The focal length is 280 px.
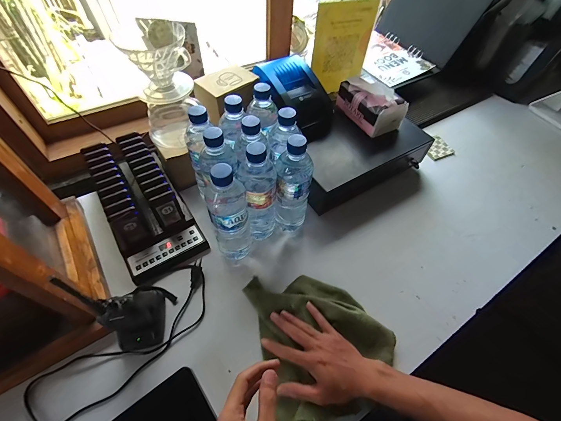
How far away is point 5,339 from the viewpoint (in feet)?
1.32

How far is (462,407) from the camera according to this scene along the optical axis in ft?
1.17

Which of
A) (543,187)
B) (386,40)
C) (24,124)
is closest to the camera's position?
(24,124)

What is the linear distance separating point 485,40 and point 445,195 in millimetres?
583

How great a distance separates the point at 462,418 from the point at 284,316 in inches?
10.64

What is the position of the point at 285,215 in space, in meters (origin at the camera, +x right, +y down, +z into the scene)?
(0.009, 0.011, 0.553)

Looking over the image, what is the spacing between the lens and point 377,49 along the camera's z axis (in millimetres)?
954

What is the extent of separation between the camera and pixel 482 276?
1.879ft

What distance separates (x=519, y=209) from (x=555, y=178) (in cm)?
21.7

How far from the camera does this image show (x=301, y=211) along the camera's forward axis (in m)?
0.57

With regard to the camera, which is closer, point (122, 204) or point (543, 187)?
point (122, 204)

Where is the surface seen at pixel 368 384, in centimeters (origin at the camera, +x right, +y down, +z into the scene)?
(12.3, 24.3, 38.6)

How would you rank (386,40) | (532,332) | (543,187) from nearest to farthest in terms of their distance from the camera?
(543,187) → (386,40) → (532,332)

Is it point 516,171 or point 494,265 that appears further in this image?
point 516,171

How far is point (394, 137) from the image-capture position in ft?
2.14

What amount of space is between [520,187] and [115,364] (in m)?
0.96

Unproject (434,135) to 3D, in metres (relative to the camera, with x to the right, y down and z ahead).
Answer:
(0.443, -0.215, 0.793)

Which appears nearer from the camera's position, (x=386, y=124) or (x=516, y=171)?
(x=386, y=124)

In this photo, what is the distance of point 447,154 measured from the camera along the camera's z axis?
0.76 m

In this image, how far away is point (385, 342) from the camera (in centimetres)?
45.7

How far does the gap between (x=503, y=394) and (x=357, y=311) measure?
5.366 ft

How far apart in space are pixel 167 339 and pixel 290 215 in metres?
0.31

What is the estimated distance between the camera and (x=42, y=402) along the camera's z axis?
405mm
